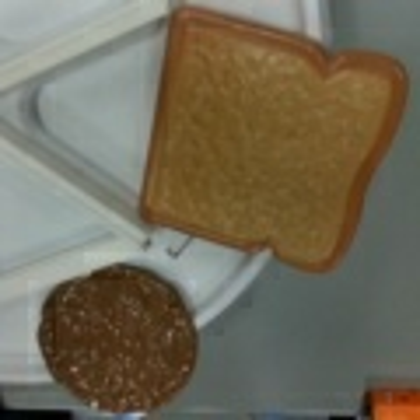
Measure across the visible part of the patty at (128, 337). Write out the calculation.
True size ≈ 7.1 cm
Edges: (40, 337), (194, 337)
Apparent size = 194 - 40 = 154 px
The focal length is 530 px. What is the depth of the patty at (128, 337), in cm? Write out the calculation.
Depth = focal length * true size / apparent size = 530 * 7.1 / 154 = 24.4 cm
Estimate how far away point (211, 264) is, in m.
0.233
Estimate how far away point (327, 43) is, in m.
0.185
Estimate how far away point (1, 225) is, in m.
0.229
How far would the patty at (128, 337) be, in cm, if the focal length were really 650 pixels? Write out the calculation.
Depth = focal length * true size / apparent size = 650 * 7.1 / 154 = 30.0 cm
